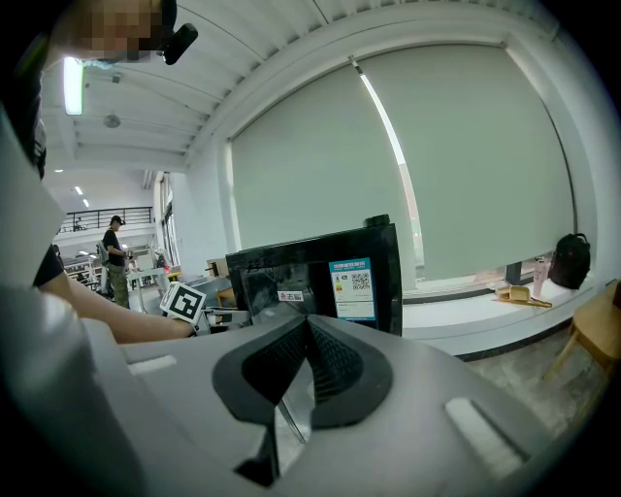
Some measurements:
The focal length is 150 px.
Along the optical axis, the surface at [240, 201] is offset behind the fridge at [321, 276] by 4.4 feet.
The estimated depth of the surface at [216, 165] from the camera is 4.9 feet.
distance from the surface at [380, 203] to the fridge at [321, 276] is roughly 3.0 feet
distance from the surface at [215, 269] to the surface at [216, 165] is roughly 4.1 feet
